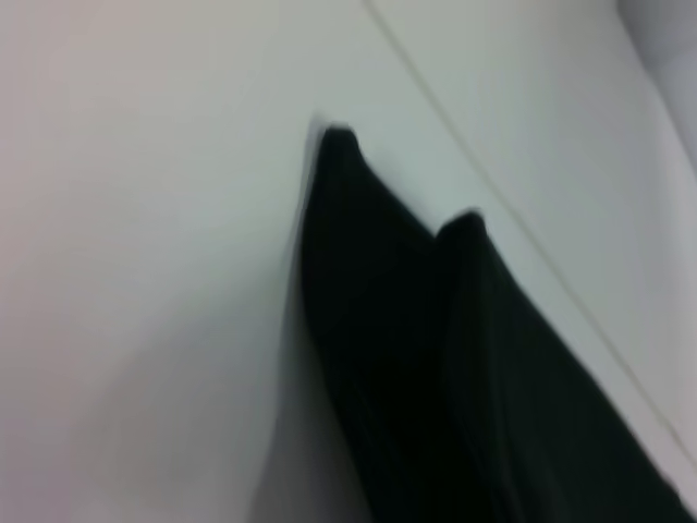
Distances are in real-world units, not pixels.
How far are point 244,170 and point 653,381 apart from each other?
18.14 inches

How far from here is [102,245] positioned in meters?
0.173

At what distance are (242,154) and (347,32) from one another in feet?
0.362

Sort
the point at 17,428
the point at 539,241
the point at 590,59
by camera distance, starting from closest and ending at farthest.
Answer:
1. the point at 17,428
2. the point at 539,241
3. the point at 590,59

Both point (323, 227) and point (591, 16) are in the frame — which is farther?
point (591, 16)

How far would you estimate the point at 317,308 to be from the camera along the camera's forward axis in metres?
0.236

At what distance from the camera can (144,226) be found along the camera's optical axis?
18.5 centimetres

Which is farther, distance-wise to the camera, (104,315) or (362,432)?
(362,432)

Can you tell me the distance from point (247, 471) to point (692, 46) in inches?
37.62

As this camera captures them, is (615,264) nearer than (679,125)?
Yes

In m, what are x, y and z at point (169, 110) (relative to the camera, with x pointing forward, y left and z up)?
(0.204, 0.053, 0.048)

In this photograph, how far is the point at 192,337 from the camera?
188 mm

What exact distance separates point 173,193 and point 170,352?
48 millimetres

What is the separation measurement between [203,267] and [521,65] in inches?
14.58

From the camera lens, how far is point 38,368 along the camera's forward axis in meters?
0.152

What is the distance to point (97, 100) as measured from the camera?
7.23 inches

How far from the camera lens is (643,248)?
642 mm

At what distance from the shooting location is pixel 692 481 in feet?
1.897

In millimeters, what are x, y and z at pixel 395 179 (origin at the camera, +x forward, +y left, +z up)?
(303, -25, 40)

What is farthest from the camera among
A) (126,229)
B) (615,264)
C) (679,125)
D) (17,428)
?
(679,125)

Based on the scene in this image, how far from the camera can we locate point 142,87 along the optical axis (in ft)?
0.648

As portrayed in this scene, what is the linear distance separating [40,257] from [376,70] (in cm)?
20.2

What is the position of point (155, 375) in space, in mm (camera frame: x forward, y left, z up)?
(176, 49, -29)
